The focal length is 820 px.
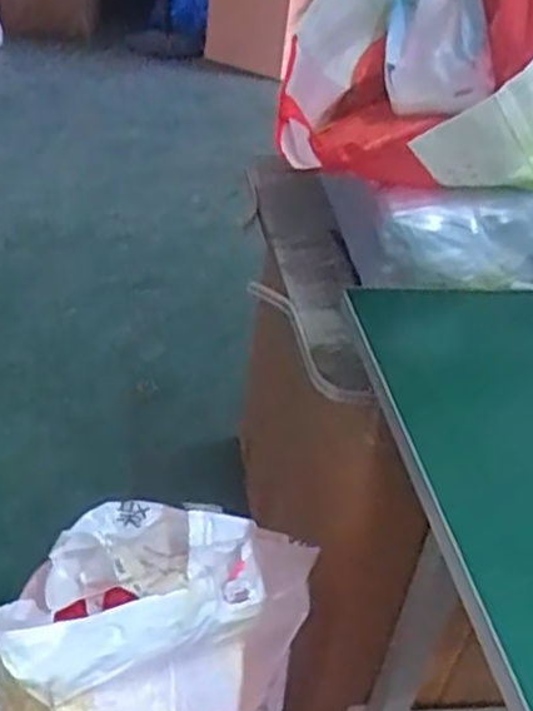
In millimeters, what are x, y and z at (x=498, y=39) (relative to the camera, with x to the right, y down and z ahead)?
(218, -298, 813)

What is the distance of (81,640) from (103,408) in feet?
4.33

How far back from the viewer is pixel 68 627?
2.337 ft

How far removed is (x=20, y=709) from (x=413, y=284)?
0.55 meters

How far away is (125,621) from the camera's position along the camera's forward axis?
71.4cm

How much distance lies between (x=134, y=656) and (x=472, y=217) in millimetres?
515

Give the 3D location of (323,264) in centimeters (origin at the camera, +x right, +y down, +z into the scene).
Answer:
(7.1, -11.5, 106.5)

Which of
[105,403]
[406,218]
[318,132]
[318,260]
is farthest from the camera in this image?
[105,403]

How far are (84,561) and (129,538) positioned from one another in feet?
0.26

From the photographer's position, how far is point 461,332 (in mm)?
841

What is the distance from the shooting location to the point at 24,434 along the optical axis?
183.4 centimetres

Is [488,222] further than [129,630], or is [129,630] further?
[488,222]

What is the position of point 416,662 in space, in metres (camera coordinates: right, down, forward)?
(0.191, 0.396, 1.052)

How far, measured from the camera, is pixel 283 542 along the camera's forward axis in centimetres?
95.7

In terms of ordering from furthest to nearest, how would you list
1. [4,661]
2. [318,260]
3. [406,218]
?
[318,260]
[406,218]
[4,661]

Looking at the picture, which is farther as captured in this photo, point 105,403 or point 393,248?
point 105,403

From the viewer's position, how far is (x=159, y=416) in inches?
82.88

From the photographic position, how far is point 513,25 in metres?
0.79

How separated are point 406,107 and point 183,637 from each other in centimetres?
55.9

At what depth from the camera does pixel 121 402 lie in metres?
2.07

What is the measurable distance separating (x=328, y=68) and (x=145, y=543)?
0.60 m

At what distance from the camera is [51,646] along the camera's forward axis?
0.71 metres
